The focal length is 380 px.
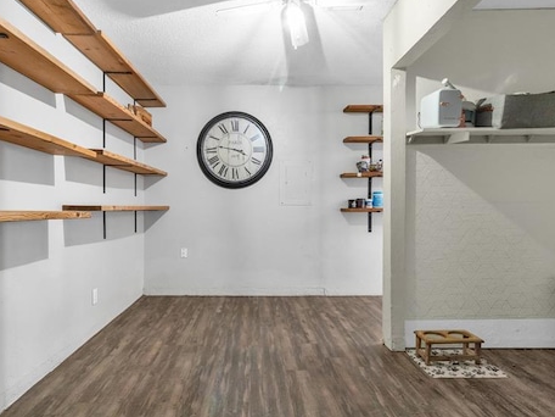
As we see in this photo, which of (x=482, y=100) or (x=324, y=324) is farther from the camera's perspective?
(x=324, y=324)

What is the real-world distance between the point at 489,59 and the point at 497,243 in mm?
1374

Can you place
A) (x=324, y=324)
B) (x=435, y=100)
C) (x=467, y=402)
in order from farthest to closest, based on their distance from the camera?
(x=324, y=324) > (x=435, y=100) > (x=467, y=402)

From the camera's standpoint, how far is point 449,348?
2.93m

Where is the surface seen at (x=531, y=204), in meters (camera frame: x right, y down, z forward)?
(1.90, -0.03, 3.06)

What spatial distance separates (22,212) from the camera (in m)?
1.59

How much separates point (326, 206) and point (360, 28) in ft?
6.51

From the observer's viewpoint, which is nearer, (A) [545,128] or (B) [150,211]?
(A) [545,128]

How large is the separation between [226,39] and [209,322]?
8.07ft

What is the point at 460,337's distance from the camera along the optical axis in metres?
2.77

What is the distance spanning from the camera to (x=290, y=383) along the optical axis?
229 cm

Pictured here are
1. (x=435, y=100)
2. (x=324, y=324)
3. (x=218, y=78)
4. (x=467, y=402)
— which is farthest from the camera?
(x=218, y=78)

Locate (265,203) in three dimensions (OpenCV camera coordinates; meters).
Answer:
(-0.15, -0.06, 4.46)

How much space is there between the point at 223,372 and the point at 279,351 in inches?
20.5

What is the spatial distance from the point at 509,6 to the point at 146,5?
103 inches

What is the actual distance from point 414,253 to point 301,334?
111cm

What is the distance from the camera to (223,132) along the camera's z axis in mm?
4409

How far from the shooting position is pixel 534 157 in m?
3.05

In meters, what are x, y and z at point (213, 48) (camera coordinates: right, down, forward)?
(-0.57, -1.41, 3.37)

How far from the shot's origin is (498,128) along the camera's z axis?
8.92 ft

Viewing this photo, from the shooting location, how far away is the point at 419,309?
3.00 metres

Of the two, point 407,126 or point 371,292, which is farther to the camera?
point 371,292

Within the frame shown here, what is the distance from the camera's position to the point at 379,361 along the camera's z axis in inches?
105
